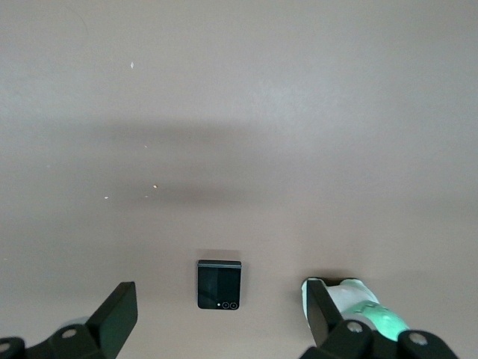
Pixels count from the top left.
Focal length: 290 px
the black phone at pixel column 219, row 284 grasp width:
7.0 cm
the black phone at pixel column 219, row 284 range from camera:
47.6 cm
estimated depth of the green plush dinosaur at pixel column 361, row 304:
36.5 cm
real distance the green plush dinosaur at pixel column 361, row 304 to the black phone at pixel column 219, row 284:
21.9 cm
